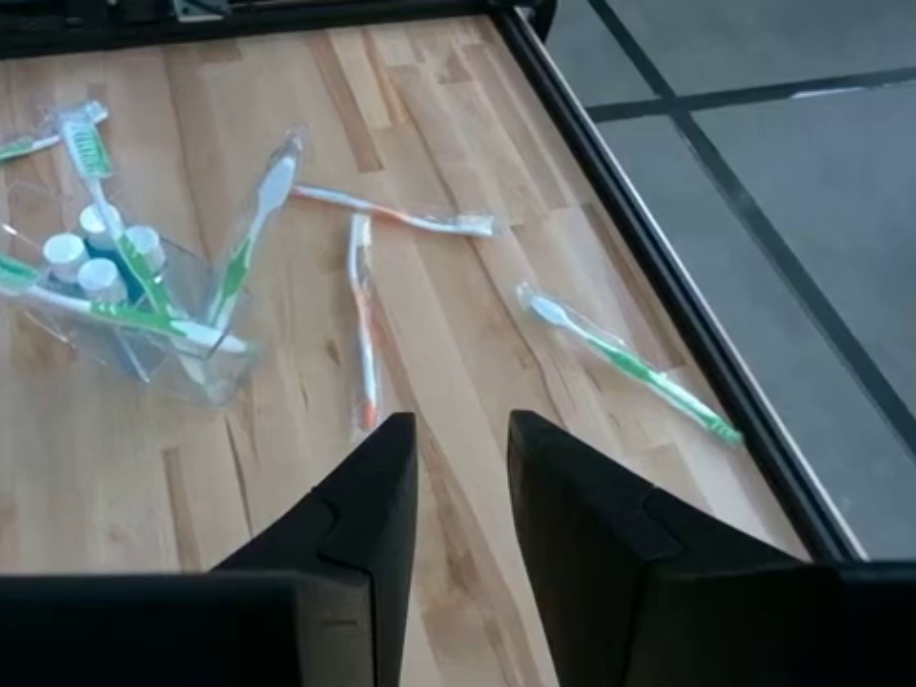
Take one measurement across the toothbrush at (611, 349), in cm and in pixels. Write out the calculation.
Physical span ≈ 20.1 cm
Edges: (518, 287), (741, 437)
Span in the image = sqrt((741 - 518)^2 + (437 - 287)^2) = 269 px
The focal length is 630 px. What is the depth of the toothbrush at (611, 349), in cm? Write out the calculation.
Depth = focal length * physical span / span in the image = 630 * 20.1 / 269 = 47.1 cm
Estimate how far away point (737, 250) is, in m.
1.710
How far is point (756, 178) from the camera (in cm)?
186.9
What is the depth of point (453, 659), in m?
0.370
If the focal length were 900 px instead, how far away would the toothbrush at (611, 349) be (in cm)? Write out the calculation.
Depth = focal length * physical span / span in the image = 900 * 20.1 / 269 = 67.2 cm
